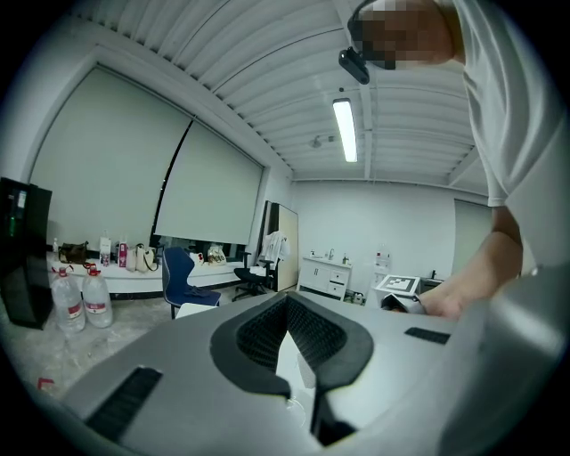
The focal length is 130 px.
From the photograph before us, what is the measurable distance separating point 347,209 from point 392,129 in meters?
1.903

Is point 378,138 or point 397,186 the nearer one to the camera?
point 378,138

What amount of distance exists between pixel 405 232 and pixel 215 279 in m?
3.860

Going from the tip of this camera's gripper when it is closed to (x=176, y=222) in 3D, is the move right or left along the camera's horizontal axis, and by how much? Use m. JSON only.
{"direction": "left", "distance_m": 1.554}

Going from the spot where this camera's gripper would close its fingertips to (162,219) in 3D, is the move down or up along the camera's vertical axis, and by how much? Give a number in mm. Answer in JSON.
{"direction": "up", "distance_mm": 142}

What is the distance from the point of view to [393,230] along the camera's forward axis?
247.1 centimetres

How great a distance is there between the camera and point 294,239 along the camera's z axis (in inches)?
130.18

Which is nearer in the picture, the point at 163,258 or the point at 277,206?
the point at 163,258

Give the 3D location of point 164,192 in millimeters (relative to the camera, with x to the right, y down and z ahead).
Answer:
(-1627, -449, 1423)

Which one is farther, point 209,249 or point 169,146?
point 209,249

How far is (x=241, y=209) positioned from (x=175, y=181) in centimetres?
132.9

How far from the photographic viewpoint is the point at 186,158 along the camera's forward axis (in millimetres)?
1600

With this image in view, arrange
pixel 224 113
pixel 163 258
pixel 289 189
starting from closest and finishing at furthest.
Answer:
pixel 163 258 < pixel 224 113 < pixel 289 189

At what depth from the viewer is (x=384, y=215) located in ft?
8.549

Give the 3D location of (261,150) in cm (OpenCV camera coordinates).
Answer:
(-49.7, -158.3, 255.6)

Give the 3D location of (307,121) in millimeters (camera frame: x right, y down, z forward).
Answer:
(360, -1686, 1831)

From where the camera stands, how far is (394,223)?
247.9 centimetres

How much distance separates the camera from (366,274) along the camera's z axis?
256.2 cm

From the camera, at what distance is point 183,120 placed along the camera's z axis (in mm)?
1398

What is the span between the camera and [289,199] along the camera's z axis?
372.6 centimetres

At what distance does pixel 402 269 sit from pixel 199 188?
4091 mm

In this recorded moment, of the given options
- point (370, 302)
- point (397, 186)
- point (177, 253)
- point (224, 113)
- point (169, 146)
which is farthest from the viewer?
point (397, 186)

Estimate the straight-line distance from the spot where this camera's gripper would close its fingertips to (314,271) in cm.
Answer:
286.0

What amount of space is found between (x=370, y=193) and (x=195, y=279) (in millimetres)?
3857

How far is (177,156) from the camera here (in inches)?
58.38

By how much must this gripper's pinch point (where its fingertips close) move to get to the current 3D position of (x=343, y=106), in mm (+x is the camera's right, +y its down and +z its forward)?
(609, -1332, 974)

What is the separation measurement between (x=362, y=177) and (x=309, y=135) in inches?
61.97
